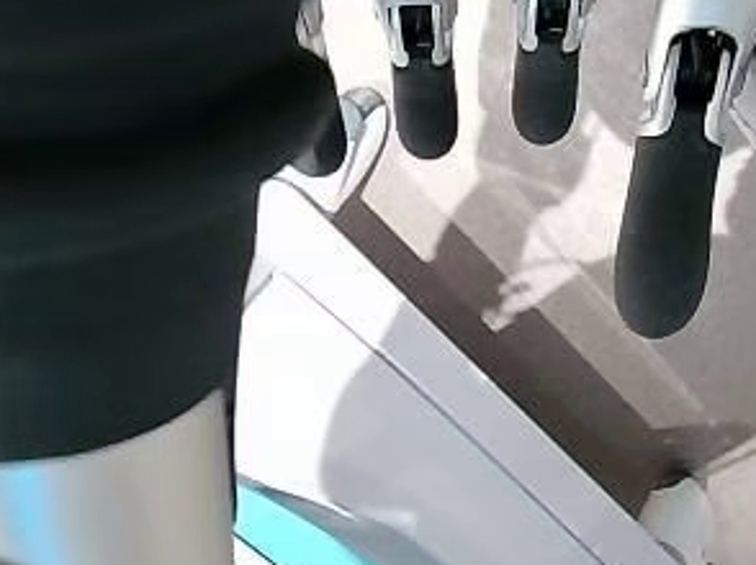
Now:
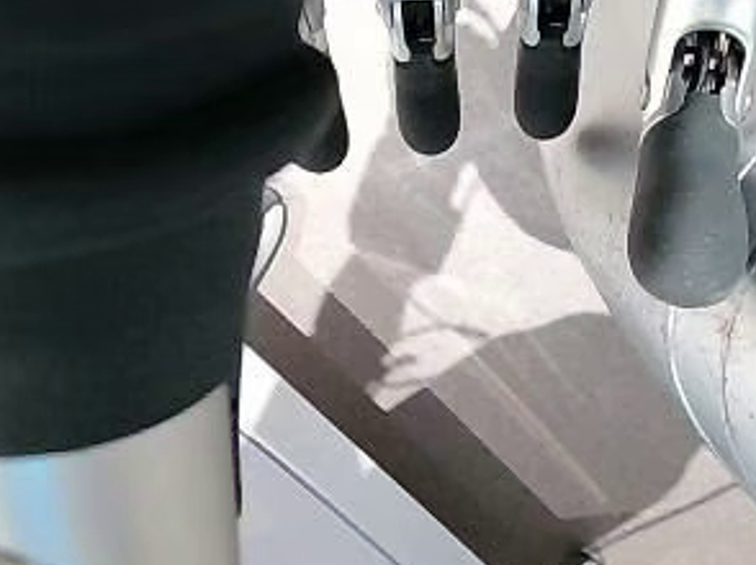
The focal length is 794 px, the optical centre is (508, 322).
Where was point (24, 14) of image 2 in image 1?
on the gripper
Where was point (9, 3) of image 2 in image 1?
on the gripper
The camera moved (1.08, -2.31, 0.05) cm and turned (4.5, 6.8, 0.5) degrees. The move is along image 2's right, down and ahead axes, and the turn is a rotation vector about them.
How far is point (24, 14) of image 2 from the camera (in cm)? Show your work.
Same point in image 1: it moves with the camera, so can't triangulate
Depth by eye ≈ 4.3 cm
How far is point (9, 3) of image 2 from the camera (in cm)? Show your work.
Same point in image 1: it moves with the camera, so can't triangulate
Depth by eye ≈ 4.2 cm
